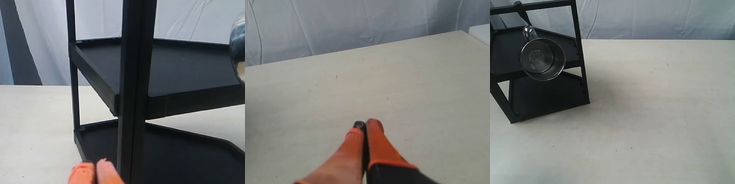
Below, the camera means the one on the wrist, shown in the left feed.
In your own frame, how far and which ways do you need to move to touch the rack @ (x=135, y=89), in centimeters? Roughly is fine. 3 to the right; 1 up; 11 forward
